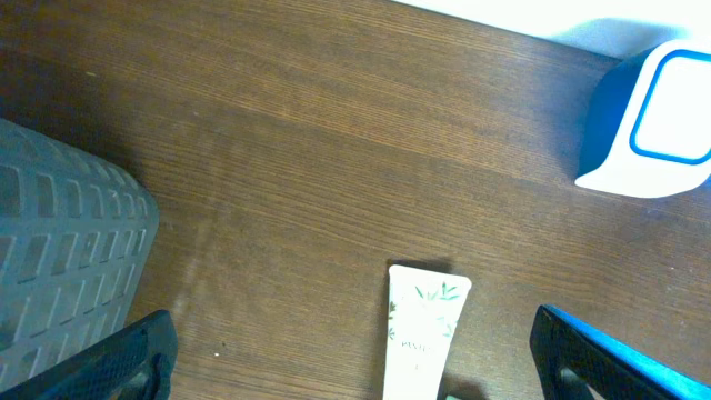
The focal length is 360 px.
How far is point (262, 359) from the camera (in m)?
0.35
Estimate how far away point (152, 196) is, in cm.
35.5
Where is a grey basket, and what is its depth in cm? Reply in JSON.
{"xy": [78, 209], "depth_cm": 21.4}
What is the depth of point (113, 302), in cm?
29.7
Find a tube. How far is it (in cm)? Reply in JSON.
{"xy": [428, 293], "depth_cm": 33.4}
